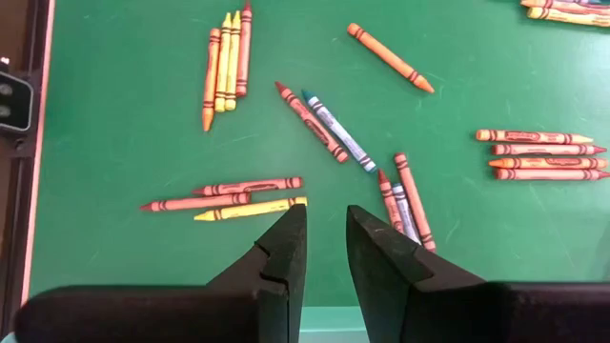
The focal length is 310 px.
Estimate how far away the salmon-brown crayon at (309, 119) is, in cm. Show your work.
Real size ≈ 9.1 cm
Edge pixels: (276, 81), (345, 160)
Size in the image = √((345 - 276)² + (160 - 81)²) = 105 px
Distance from the camera = focal length · real size / size in the image = 310 · 9.1 / 105 = 26.9 cm
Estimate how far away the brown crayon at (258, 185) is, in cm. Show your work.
Real size ≈ 9.1 cm
Edge pixels: (192, 191), (302, 182)
Size in the image = √((302 - 192)² + (191 - 182)²) = 110 px
Distance from the camera = focal length · real size / size in the image = 310 · 9.1 / 110 = 25.6 cm
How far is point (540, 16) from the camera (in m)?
0.269
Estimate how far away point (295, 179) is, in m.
0.252
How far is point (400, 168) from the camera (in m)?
0.252
